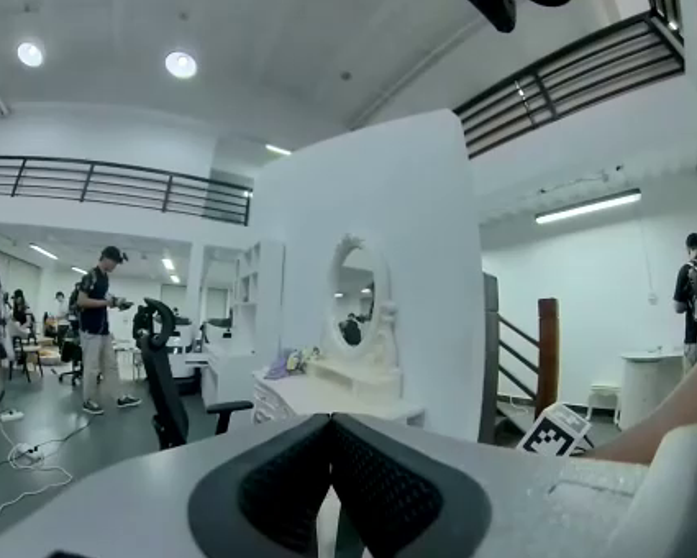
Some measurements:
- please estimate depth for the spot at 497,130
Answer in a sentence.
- The distance between the lens and the spot at 497,130 is 7.6 ft.
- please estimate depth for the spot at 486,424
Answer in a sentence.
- The distance between the lens and the spot at 486,424 is 2.8 ft.
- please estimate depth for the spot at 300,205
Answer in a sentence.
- The distance between the lens and the spot at 300,205 is 7.7 ft.
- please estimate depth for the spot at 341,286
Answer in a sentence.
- The distance between the lens and the spot at 341,286 is 5.2 ft.
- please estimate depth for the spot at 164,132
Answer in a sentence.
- The distance between the lens and the spot at 164,132 is 13.3 ft.
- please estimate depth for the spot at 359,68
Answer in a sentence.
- The distance between the lens and the spot at 359,68 is 14.1 ft.
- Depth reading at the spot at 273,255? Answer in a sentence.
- Seen from the camera, the spot at 273,255 lies at a depth of 8.1 ft.
